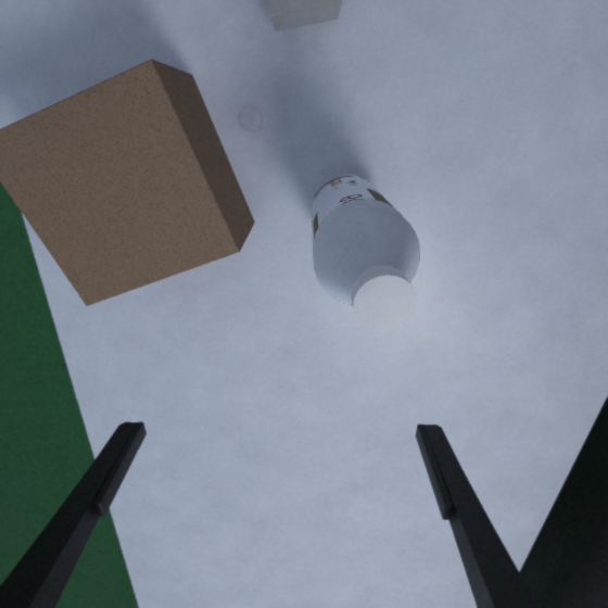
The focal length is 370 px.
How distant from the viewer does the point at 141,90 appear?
23.8cm

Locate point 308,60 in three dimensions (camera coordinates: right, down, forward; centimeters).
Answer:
(0.4, -20.1, 30.9)

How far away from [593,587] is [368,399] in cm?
48.9

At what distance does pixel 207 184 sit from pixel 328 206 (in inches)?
3.41

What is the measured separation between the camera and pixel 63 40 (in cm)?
30.5

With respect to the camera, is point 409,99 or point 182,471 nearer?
point 409,99

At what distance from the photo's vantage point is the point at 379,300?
175 mm

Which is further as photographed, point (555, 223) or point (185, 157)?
point (555, 223)

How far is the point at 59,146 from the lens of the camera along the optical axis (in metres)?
0.253

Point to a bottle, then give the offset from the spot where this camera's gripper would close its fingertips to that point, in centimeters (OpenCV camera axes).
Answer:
(366, 251), offset (4.1, -7.2, 6.2)

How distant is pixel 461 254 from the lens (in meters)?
0.382

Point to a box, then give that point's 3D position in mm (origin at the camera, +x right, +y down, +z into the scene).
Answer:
[126,181], at (-125, -86, 263)

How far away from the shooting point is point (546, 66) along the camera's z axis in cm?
30.9

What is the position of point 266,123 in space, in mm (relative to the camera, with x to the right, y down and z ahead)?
(-33, -159, 330)

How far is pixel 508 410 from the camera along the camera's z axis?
18.57 inches

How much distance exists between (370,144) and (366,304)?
21.7cm

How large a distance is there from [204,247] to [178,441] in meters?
0.327

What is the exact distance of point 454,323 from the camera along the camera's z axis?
417 millimetres

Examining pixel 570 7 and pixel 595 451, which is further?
pixel 595 451
